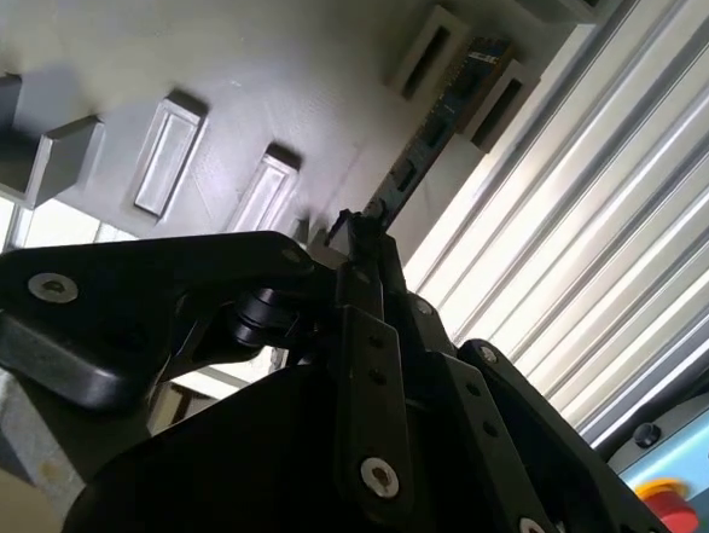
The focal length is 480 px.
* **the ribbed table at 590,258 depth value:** 261 mm
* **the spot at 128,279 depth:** 80 mm
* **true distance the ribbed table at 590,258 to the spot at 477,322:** 70 mm
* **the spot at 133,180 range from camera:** 213 mm
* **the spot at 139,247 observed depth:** 87 mm
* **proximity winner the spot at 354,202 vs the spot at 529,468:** the spot at 529,468
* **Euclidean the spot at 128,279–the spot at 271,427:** 34 mm
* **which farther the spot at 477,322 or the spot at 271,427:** the spot at 477,322
